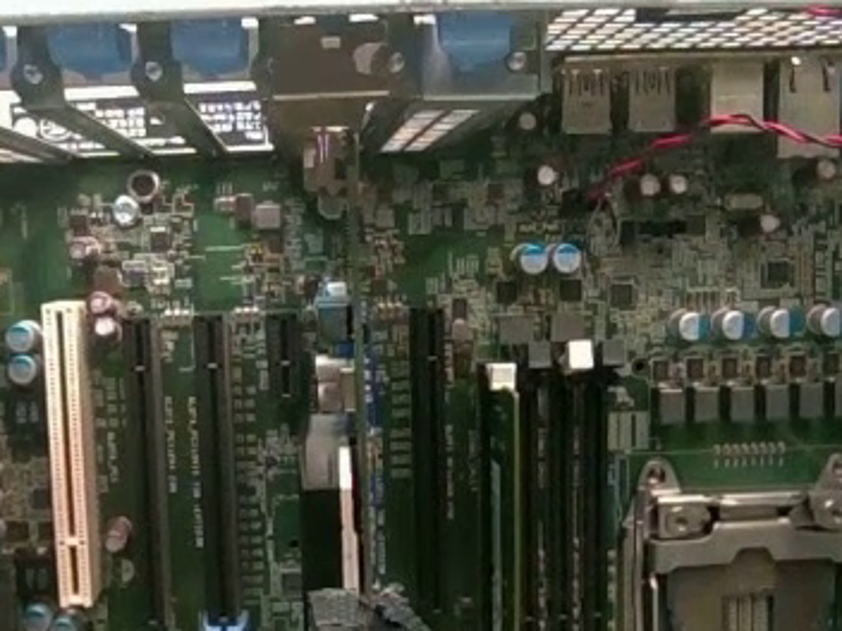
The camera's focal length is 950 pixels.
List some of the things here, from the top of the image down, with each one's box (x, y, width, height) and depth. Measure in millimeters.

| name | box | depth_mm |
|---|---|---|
| blue capacitor | [550, 241, 34, 34] | 264 |
| blue capacitor | [512, 244, 38, 31] | 264 |
| white PCI slot | [41, 301, 59, 306] | 259 |
| black RAM slot | [409, 308, 41, 304] | 270 |
| black RAM slot | [191, 316, 48, 303] | 266 |
| black RAM slot | [124, 318, 48, 313] | 266 |
| blue capacitor | [5, 320, 38, 34] | 264 |
| blue capacitor | [5, 354, 36, 33] | 265 |

